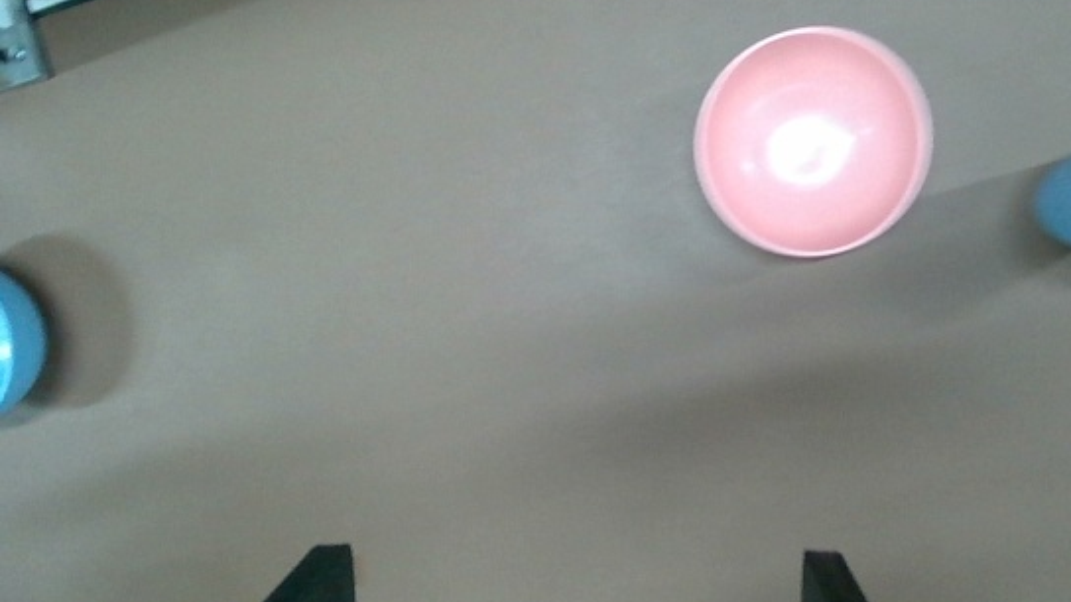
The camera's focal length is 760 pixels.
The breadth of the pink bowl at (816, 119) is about 6 in.
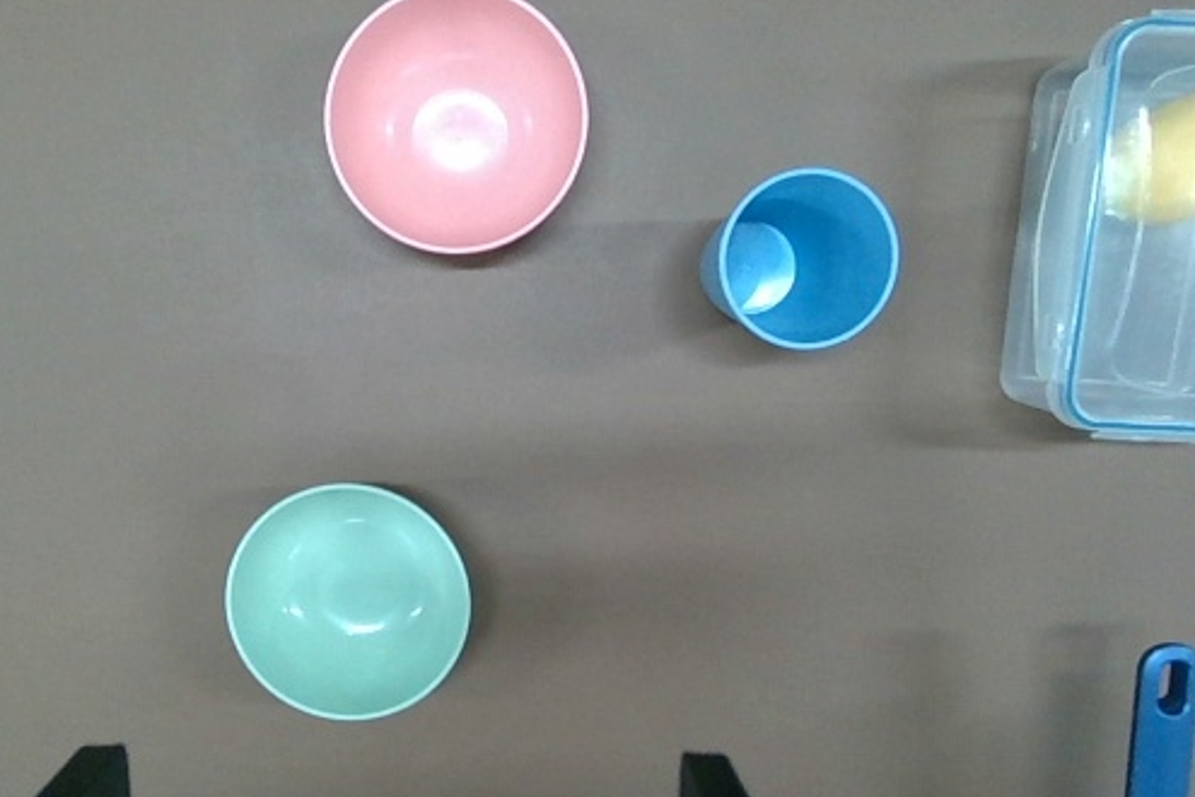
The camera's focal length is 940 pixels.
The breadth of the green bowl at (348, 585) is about 5 in.
